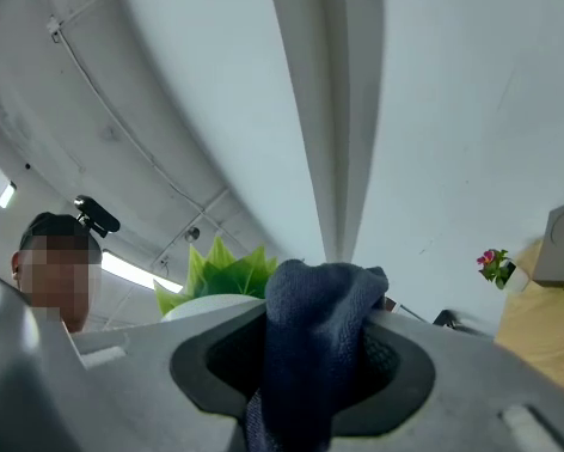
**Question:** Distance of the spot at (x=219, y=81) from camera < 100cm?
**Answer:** Yes.

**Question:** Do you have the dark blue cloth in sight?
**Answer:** Yes.

